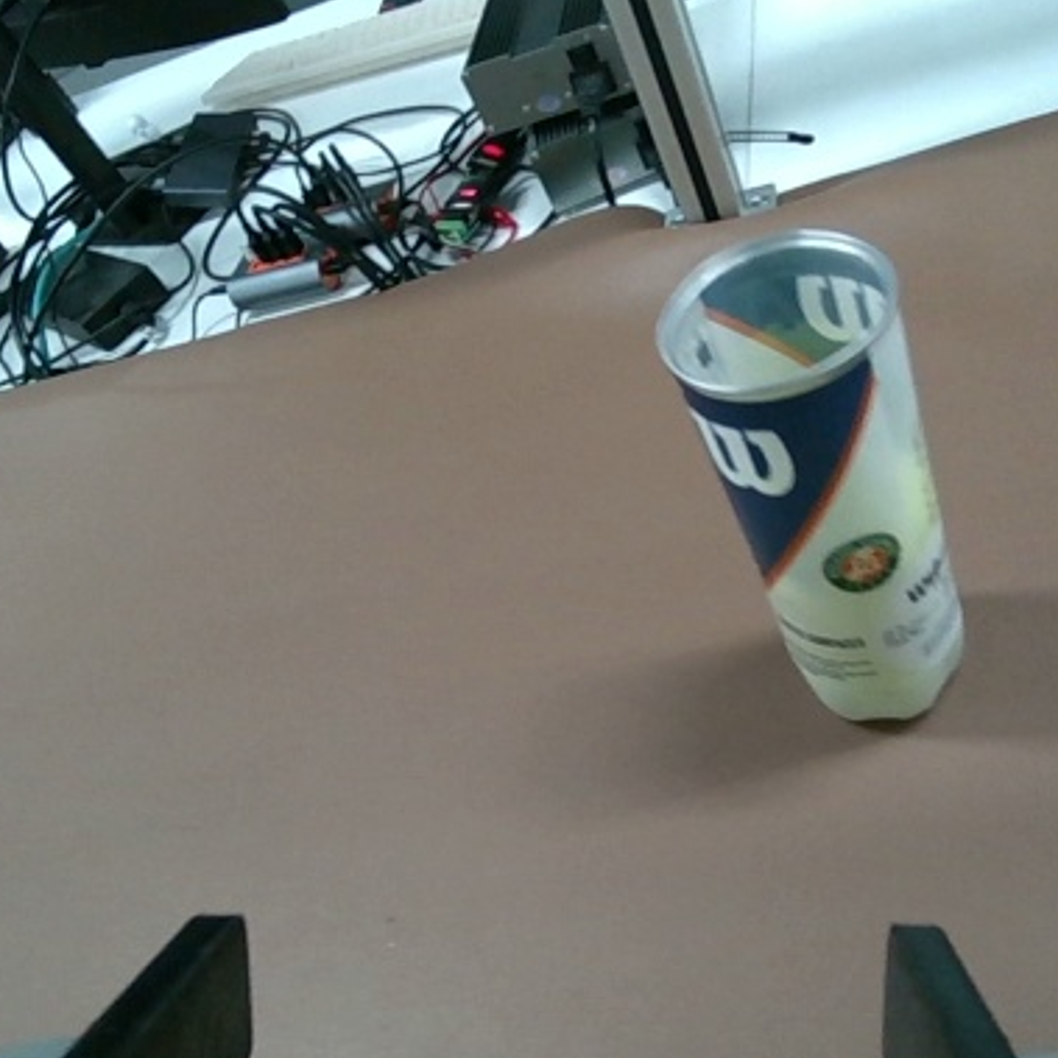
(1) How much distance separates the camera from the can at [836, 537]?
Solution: 0.372 m.
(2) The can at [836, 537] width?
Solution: 0.071 m.
